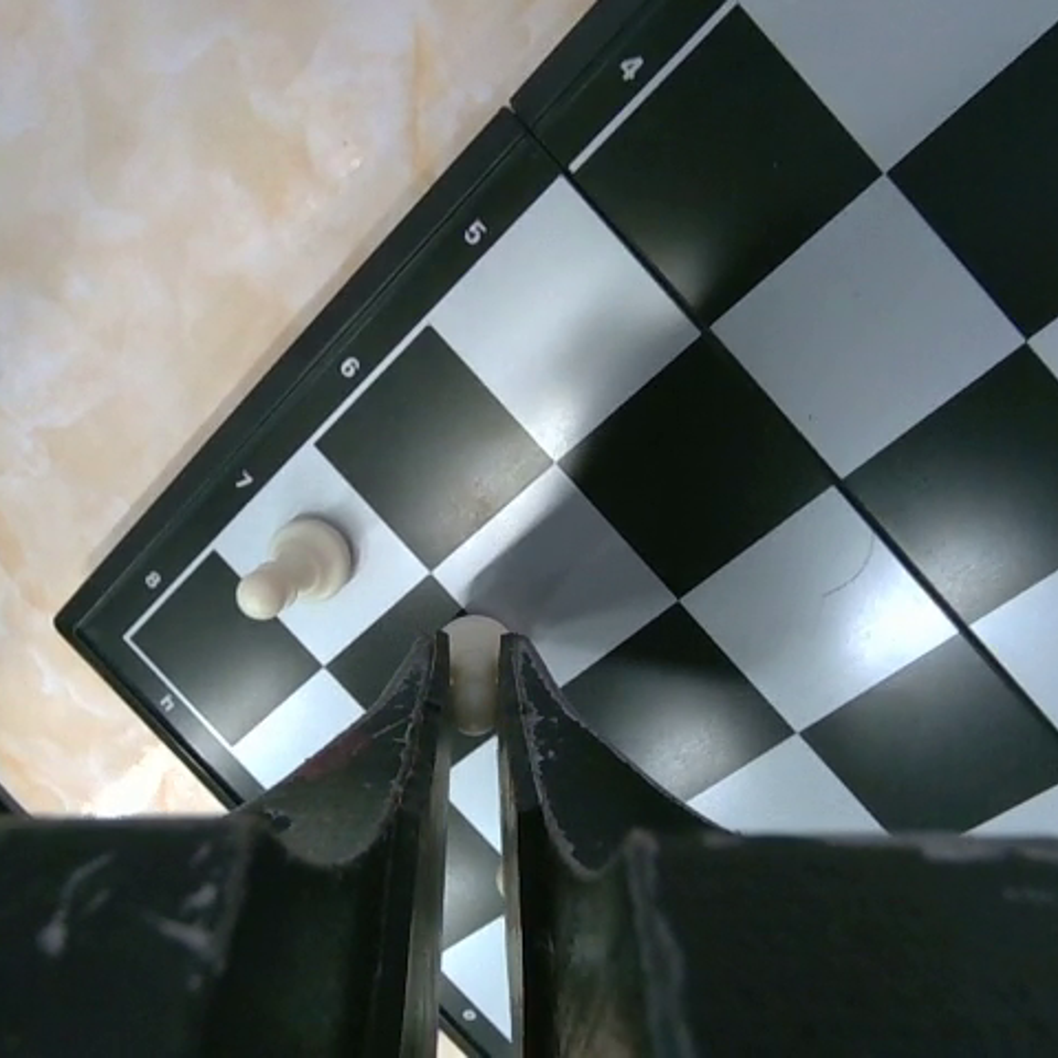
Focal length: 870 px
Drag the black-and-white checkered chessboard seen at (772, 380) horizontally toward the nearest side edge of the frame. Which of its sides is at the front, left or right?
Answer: right
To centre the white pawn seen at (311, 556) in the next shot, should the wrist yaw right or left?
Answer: left
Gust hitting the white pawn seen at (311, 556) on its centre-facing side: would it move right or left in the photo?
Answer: left
